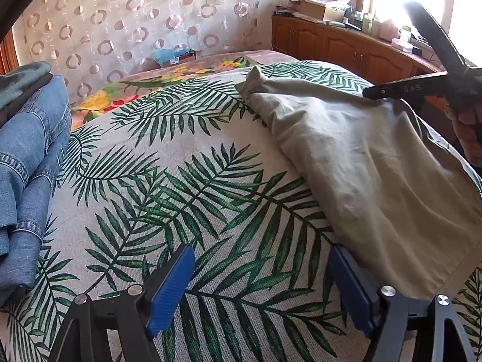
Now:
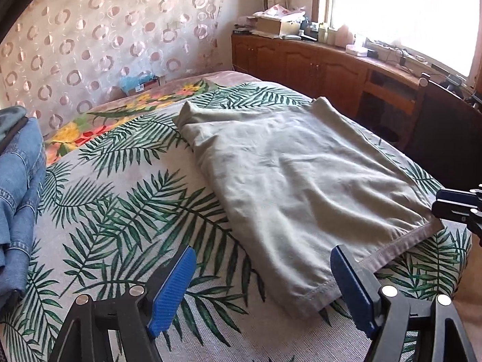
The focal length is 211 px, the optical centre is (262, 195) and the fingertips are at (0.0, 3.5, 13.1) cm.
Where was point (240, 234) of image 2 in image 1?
[348, 237]
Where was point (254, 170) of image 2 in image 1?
[351, 159]
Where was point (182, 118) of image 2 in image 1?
[250, 85]
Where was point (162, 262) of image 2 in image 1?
[235, 268]
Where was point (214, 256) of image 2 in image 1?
[308, 263]
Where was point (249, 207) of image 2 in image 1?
[360, 205]
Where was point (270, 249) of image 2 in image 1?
[382, 258]
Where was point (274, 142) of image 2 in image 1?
[360, 129]
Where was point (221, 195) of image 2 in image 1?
[324, 184]
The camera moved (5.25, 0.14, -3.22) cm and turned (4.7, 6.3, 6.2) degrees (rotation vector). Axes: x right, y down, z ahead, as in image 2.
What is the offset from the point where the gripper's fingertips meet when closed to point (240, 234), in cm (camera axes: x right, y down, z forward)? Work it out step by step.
In image 1: (348, 237)
Lens distortion: small
Corrected for the turn = (348, 237) rotated by (-4.7, -6.3, -6.2) degrees = (328, 245)
Parallax in x = 328 - 240 = 88 px
Pixels from centre = 328 - 262 = 66 px
Depth = (focal length * move right - pixels from centre * move ahead) / parallax = (211 * 5.25 - 66 * (-3.22)) / 88 = (1107.75 - (-212.52)) / 88 = 1320.27 / 88 = 15.0 cm
Right of the camera = (x - centre x) * depth / focal length = (240 - 262) * 15.0 / 211 = -1.6 cm
Down from the camera = (y - centre y) * depth / focal length = (234 - 195) * 15.0 / 211 = 2.8 cm
From the fingertips = (right, down, depth) - fingertips = (-1.6, 2.8, 15.0) - (0.0, 3.5, 13.1) = (-1.6, -0.7, 1.9) cm
Would closing now pinch that exact spot? no
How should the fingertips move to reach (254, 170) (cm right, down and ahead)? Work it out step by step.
In image 1: (351, 159)
Lens distortion: small
Corrected for the turn = (351, 159) rotated by (-4.7, -6.3, -6.2) degrees = (321, 170)
Parallax in x = 321 - 254 = 67 px
Pixels from centre = 321 - 262 = 59 px
Depth = (focal length * move right - pixels from centre * move ahead) / parallax = (211 * 5.25 - 59 * (-3.22)) / 67 = (1107.75 - (-189.98)) / 67 = 1297.73 / 67 = 19.4 cm
Right of the camera = (x - centre x) * depth / focal length = (254 - 262) * 19.4 / 211 = -0.7 cm
Down from the camera = (y - centre y) * depth / focal length = (170 - 195) * 19.4 / 211 = -2.3 cm
From the fingertips = (right, down, depth) - fingertips = (-0.7, -2.3, 19.4) - (0.0, 3.5, 13.1) = (-0.7, -5.8, 6.3) cm
Would closing now pinch that exact spot? no
